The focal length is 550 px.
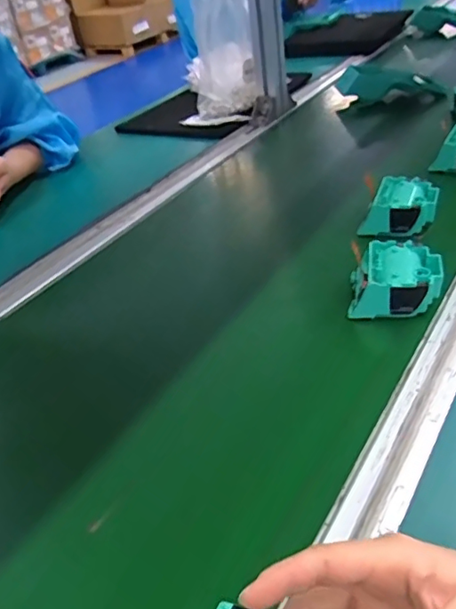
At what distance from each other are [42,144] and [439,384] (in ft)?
2.393

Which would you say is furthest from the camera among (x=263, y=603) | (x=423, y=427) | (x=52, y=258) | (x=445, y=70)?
(x=445, y=70)

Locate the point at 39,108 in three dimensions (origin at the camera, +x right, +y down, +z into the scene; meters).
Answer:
(-0.321, -0.335, 0.944)

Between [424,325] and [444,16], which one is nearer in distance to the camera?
[424,325]

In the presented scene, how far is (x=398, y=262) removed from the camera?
50.6 cm

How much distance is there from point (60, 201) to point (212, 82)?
37.6cm

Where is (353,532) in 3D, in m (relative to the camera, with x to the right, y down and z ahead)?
(0.076, 0.139, 0.339)

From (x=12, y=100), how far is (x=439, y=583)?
2.943 ft

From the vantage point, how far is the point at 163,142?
982mm

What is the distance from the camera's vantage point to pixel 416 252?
1.703ft

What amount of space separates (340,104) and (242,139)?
197 mm

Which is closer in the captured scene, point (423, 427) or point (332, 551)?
point (332, 551)

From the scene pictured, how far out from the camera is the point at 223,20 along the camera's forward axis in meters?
0.955

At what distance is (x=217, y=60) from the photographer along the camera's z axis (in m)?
1.018

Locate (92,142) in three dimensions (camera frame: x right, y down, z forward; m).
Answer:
(-0.251, -0.299, 1.022)

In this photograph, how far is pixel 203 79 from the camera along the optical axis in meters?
0.998

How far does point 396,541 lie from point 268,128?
853 mm

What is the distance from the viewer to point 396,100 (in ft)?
3.325

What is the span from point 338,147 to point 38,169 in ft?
1.665

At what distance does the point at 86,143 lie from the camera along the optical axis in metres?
1.020

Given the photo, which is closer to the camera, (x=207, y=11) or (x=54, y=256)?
(x=54, y=256)

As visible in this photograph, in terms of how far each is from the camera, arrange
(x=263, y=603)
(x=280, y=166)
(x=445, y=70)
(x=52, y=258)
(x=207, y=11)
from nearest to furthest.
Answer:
(x=263, y=603) < (x=52, y=258) < (x=207, y=11) < (x=280, y=166) < (x=445, y=70)

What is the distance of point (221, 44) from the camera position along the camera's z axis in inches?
39.28
